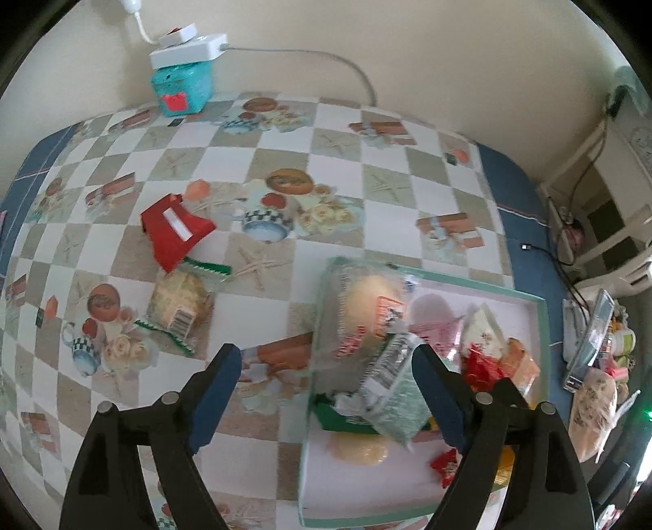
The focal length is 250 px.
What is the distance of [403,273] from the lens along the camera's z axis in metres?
0.204

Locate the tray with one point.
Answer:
(544, 322)

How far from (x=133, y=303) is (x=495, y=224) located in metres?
0.454

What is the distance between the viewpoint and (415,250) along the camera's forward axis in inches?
9.99

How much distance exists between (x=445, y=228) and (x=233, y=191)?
0.807ft

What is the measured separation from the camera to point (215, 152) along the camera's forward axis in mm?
260

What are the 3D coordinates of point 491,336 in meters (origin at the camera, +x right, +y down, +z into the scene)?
(0.173, 0.059, 0.214)

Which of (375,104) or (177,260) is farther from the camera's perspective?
(375,104)

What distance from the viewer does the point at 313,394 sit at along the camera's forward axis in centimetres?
17.0

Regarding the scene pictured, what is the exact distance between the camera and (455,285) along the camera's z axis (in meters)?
0.229

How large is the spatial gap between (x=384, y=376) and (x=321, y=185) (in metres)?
0.208

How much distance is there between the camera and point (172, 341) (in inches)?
7.29

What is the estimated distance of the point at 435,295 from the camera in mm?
237

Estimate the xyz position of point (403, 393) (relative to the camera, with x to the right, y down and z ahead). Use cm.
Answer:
(4.7, 6.7, 13.4)

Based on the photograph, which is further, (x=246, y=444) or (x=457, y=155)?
(x=457, y=155)

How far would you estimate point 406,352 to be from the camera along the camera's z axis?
14.4 centimetres

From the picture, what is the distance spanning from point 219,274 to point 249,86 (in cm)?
33.0

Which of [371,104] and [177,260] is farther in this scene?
[371,104]
